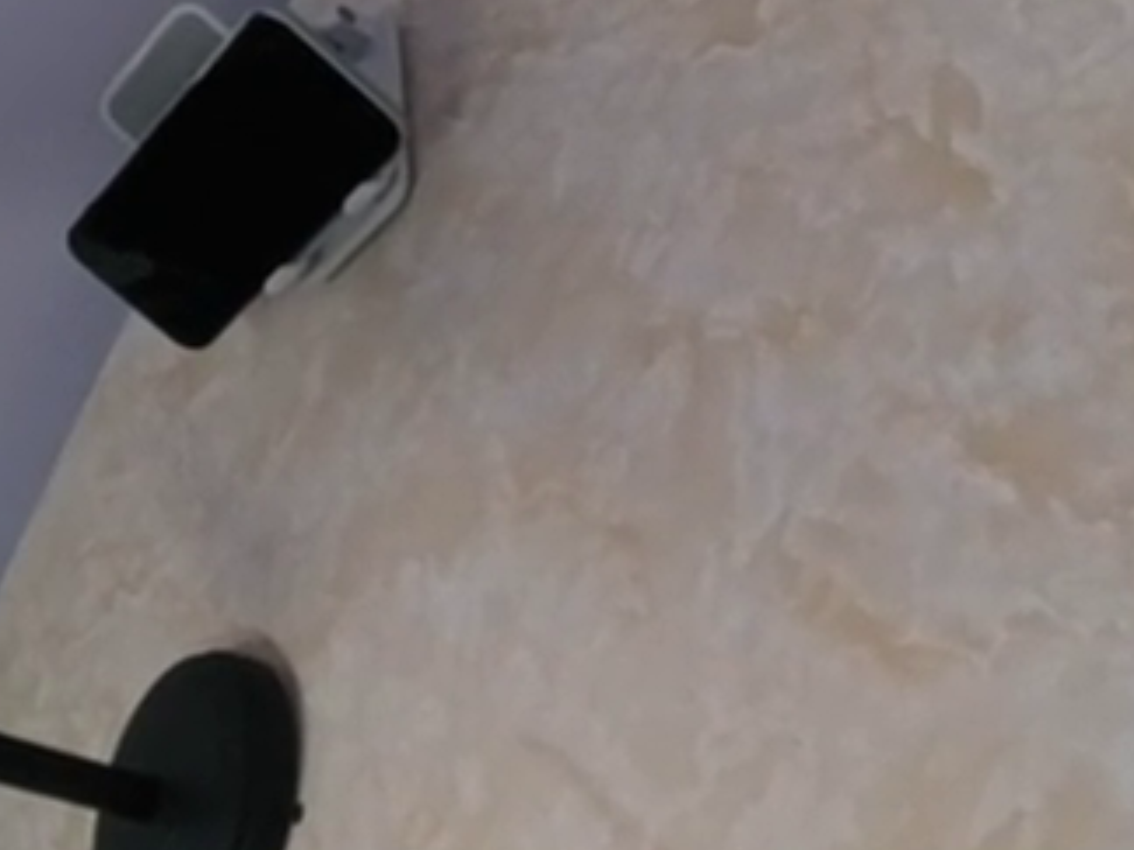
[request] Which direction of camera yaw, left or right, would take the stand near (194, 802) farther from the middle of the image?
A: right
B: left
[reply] A
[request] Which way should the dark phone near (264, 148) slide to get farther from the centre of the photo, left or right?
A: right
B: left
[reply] B
